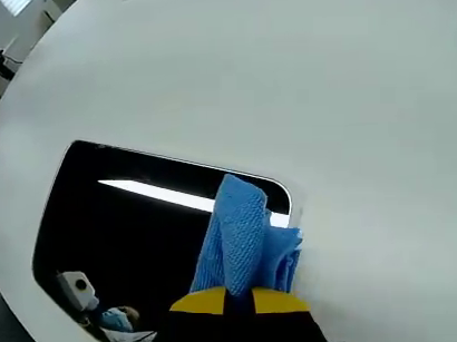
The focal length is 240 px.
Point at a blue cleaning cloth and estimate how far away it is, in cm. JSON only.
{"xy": [246, 254], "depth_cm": 9.8}
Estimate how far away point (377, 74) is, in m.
0.16
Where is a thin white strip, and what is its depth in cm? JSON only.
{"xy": [188, 201], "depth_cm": 15.5}
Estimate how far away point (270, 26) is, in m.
0.21
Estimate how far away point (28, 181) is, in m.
0.23
